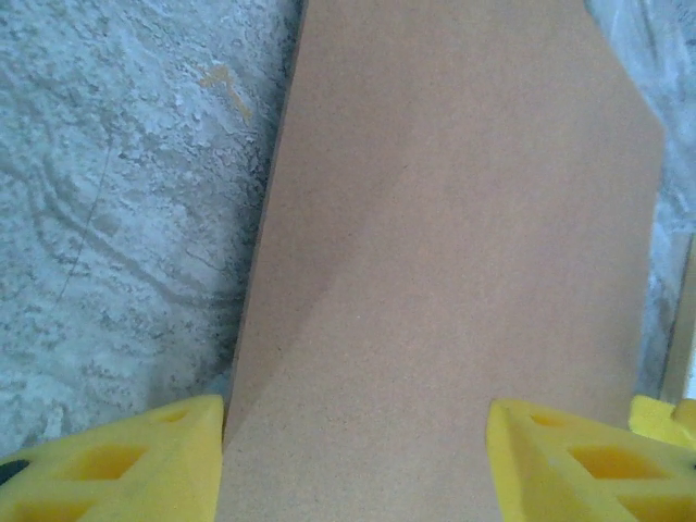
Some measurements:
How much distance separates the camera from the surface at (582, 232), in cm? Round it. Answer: Approximately 23 cm
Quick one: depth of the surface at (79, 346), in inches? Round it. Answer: Approximately 3 in
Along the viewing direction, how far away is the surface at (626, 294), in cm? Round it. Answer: Approximately 28 cm
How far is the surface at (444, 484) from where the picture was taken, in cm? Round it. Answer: Approximately 16 cm
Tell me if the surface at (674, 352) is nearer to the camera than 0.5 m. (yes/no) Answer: Yes
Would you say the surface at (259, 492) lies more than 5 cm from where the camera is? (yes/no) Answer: Yes
